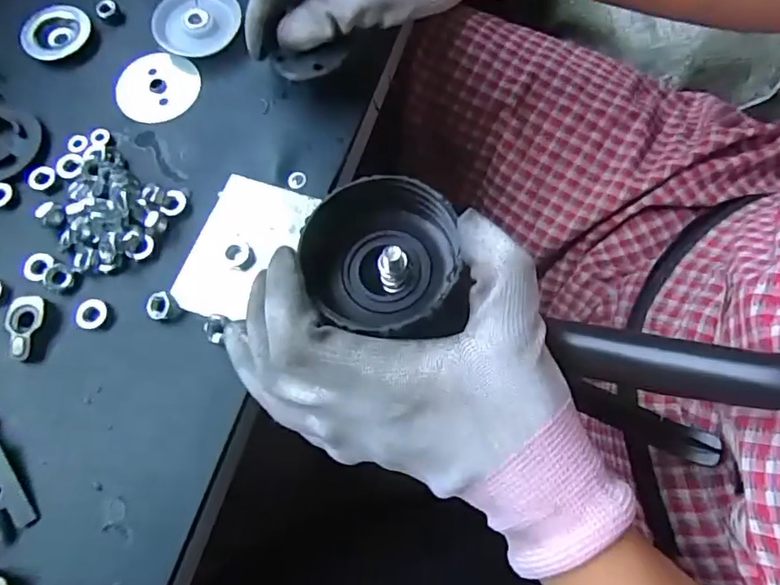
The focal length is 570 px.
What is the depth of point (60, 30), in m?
0.331
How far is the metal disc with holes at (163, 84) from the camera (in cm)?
32.0
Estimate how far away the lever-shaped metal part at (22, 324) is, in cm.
26.4
